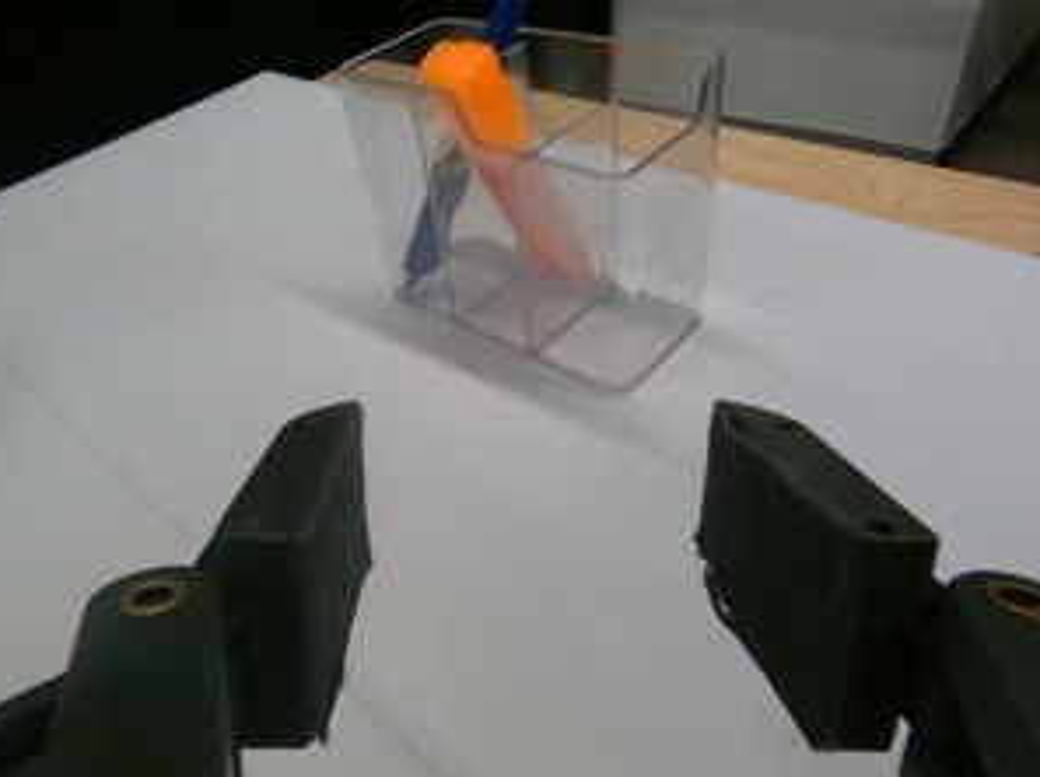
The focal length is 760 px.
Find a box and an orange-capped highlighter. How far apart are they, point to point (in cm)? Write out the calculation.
Box: pixel (586, 299), depth ≈ 25.8 cm
Orange-capped highlighter: pixel (460, 75), depth ≈ 24.2 cm
Offset in the image plane ≈ 8.1 cm
Depth offset = 25.8 - 24.2 = 1.6 cm
Distance = √(offset in the image plane² + depth offset²) = √(8.1² + 1.6²) = 8.3 cm
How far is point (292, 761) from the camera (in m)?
0.19
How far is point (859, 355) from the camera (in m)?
0.27
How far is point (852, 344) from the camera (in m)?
0.28
